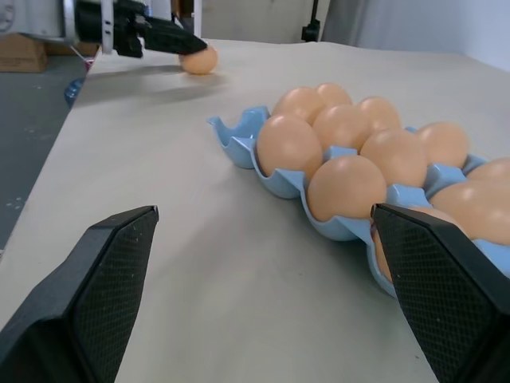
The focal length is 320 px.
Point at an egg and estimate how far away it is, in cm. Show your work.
Pixel: (347, 183)
Opposite edges: (307, 190), (385, 184)
Size in pixels = sqrt((385 - 307)^2 + (190 - 184)^2) = 78 px
Actual size ≈ 4.1 cm
Distance from the camera = focal length * actual size / size in pixels = 320 * 4.1 / 78 = 16.8 cm
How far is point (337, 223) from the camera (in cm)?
16.1
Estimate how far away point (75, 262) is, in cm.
6.4
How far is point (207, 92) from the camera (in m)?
0.37
